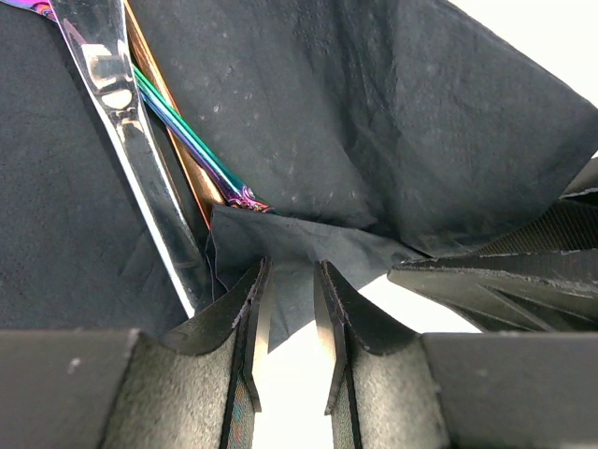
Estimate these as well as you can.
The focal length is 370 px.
How far into the scene is the surface at (121,148), counting from the camera?
A. 7.6 centimetres
B. 11.1 centimetres
Answer:
B.
please estimate depth for the dark navy paper napkin at (392,123)
A. 14.3 centimetres
B. 28.7 centimetres
Answer:
A.
Based on this photo, what's the distance between the dark navy paper napkin at (392,123) and the surface at (218,193)?
A. 2.2 centimetres
B. 7.2 centimetres
C. 4.0 centimetres
D. 13.3 centimetres
Answer:
B.
Find the depth of the surface at (122,244).
A. 7.5 centimetres
B. 12.1 centimetres
C. 2.8 centimetres
D. 4.6 centimetres
Answer:
B.
Along the viewing direction, how far away is the surface at (80,210)?
A. 42.5 centimetres
B. 27.3 centimetres
C. 11.2 centimetres
D. 17.5 centimetres
Answer:
C.
Is the surface at (528,111) farther from the camera than the surface at (26,34)?
A. No
B. Yes
Answer:
B.
